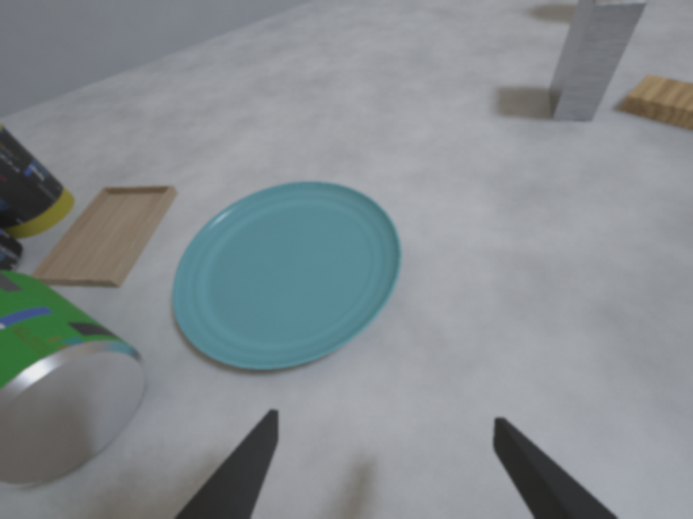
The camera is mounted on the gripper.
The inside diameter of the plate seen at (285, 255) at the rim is 161 mm.
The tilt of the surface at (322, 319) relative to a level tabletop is 1°.
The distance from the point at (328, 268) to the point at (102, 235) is 213 mm.
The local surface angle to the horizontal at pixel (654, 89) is 0°.
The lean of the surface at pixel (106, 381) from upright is 0°.
